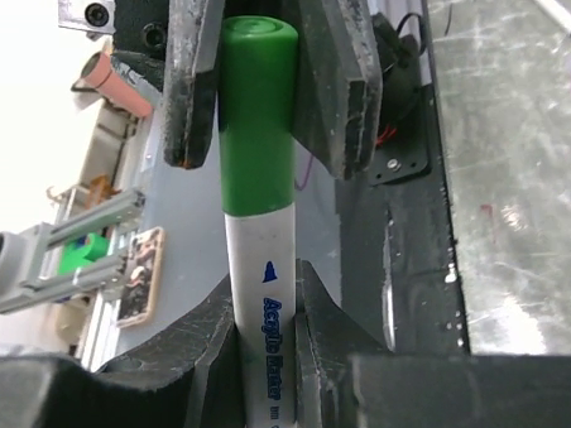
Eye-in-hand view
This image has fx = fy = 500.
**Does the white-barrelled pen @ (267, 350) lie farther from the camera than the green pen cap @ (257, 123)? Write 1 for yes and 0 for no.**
1

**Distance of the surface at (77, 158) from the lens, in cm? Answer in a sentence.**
The surface at (77, 158) appears at a camera distance of 239.9 centimeters.

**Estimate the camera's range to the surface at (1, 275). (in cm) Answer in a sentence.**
The camera is separated from the surface at (1, 275) by 90.1 centimeters.

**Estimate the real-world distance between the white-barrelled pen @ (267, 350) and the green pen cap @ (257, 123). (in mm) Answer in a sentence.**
The segment joining the white-barrelled pen @ (267, 350) and the green pen cap @ (257, 123) has a length of 52 millimeters.

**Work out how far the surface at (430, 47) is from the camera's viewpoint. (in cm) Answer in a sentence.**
The distance between the lens and the surface at (430, 47) is 57.7 centimeters.

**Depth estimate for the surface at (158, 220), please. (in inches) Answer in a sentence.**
The surface at (158, 220) has a depth from the camera of 30.8 inches.

